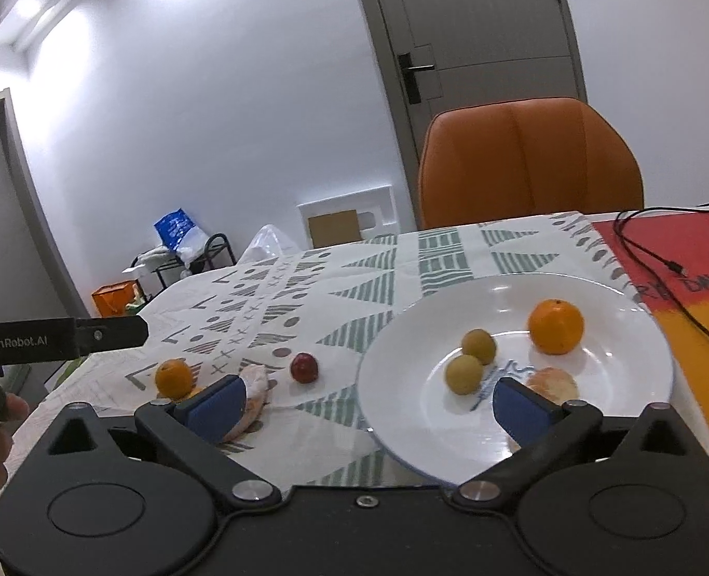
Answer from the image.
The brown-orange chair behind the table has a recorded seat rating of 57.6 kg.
In the actual world, the orange chair near column 530, row 161 is how far from the white plate near column 615, row 306?
58.2 cm

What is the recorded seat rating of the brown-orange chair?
57.6 kg

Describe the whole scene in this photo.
A black gripper with blue pads faces a table covered with a white and green patterned cloth. Small round fruit-like items sit on a large white dish and on the cloth beside it. Behind the table are a brown-orange chair, a pale wall and a grey door.

At what distance from the camera does the white plate near column 615, row 306 appear?
23.3 cm

How far into the scene is the orange chair near column 530, row 161, counting from the camera?
71.4 cm

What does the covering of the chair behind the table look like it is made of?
It looks like leather or imitation leather.

Where along the depth axis is the patterned tablecloth near column 356, row 275, counting from the camera?
47.0 cm

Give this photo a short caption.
Gripper facing a table with fruit

